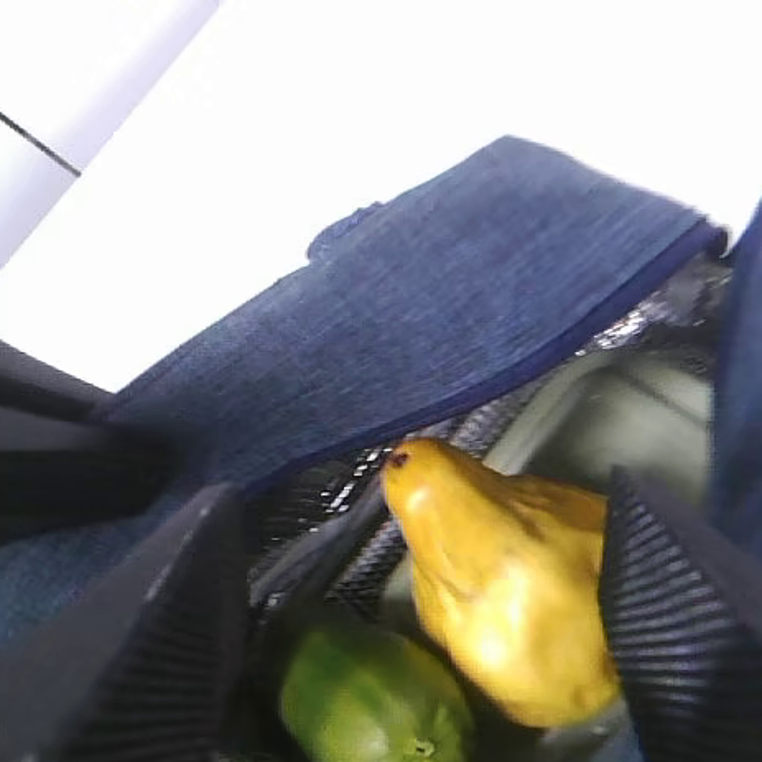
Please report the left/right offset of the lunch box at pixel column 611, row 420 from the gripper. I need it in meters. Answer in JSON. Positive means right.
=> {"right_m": 0.070}
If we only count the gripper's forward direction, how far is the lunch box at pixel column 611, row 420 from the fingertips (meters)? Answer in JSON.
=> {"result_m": 0.157}
